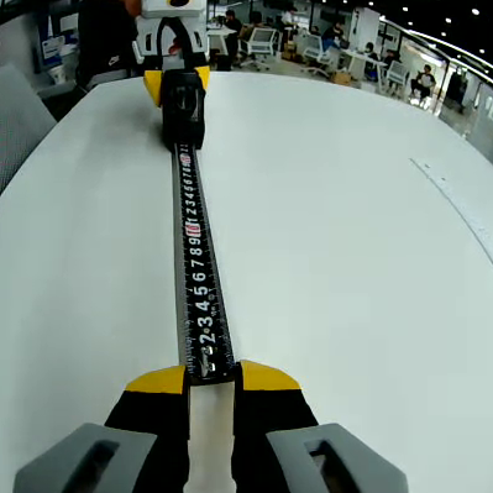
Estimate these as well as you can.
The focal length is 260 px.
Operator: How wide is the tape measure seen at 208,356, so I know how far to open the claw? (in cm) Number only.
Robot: 2.4
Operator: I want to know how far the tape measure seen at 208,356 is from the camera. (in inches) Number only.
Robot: 4.6
